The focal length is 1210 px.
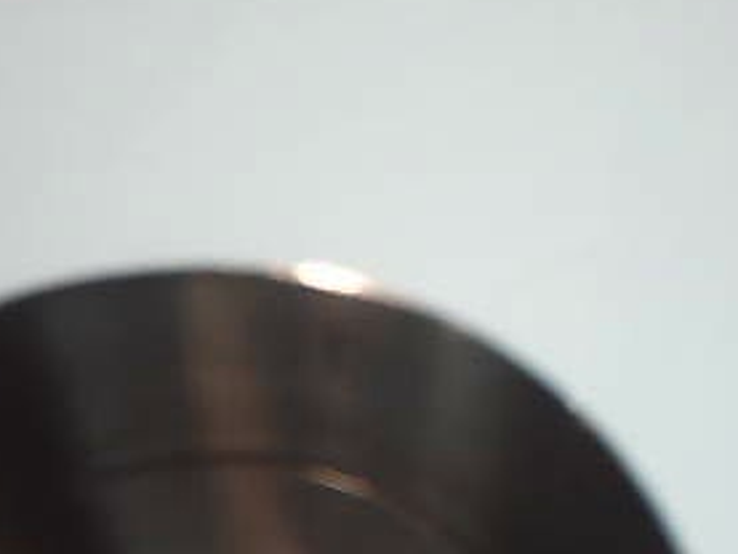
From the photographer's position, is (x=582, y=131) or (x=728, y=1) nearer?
(x=582, y=131)

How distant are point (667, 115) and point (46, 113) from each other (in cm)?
16.5

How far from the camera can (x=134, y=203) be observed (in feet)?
0.98

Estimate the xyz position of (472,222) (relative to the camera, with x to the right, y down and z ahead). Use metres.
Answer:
(0.025, -0.013, 0.285)

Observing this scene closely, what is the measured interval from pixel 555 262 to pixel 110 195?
0.11 metres

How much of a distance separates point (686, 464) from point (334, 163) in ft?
0.40

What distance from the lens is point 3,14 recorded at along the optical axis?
370 mm

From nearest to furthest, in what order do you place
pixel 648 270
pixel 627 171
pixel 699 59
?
pixel 648 270
pixel 627 171
pixel 699 59

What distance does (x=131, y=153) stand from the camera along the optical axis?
0.32 meters

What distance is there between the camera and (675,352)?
251mm

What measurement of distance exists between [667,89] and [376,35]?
0.08 meters

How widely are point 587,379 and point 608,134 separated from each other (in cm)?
8.1

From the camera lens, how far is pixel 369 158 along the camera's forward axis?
305mm

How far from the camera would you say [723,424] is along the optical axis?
0.24m

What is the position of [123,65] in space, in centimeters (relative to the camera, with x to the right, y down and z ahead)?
(-7.0, -6.0, 34.5)

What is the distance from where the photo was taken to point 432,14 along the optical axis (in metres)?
0.35

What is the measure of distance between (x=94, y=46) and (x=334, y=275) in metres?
0.12

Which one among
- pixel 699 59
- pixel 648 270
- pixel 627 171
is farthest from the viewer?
pixel 699 59

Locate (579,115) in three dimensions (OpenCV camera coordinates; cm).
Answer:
(5.4, -4.2, 31.1)

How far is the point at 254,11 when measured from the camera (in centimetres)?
35.9

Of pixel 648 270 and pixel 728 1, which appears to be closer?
pixel 648 270

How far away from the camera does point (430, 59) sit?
1.096 ft

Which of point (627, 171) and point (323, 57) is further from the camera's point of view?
point (323, 57)
